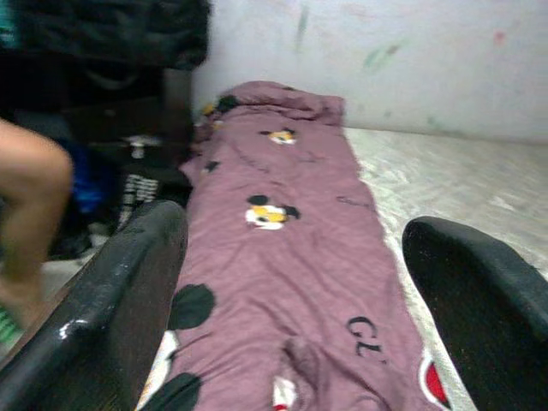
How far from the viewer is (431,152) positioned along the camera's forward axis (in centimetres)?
126.7

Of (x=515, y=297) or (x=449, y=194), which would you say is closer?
(x=515, y=297)

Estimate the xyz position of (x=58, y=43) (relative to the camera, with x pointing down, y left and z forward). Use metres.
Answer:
(-0.403, 0.539, 0.866)

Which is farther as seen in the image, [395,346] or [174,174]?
[174,174]

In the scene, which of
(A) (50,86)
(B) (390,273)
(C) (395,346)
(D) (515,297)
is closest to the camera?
(D) (515,297)

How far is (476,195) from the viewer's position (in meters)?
1.000

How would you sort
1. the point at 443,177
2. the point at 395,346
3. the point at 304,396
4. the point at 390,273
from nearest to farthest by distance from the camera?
the point at 304,396 < the point at 395,346 < the point at 390,273 < the point at 443,177

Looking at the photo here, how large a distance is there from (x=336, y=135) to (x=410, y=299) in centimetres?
73.3

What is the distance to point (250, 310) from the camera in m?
0.529

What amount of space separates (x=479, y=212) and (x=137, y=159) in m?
1.010

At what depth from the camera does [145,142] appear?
3.500 ft

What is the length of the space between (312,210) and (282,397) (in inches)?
18.58

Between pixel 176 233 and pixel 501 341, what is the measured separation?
74 mm

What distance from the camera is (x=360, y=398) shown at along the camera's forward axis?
15.46 inches

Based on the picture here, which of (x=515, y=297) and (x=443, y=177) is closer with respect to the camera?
(x=515, y=297)

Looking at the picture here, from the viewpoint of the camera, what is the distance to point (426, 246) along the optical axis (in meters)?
0.090

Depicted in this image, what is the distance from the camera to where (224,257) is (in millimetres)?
637

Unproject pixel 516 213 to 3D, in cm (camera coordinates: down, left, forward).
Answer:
(2.5, -65.5, 93.1)

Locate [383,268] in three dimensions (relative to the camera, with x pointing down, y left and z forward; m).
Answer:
(0.119, -0.201, 0.644)

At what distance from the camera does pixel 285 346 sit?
0.413 meters

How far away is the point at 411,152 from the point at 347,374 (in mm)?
1009

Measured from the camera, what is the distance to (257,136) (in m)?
1.140

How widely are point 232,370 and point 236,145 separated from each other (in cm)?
73.1
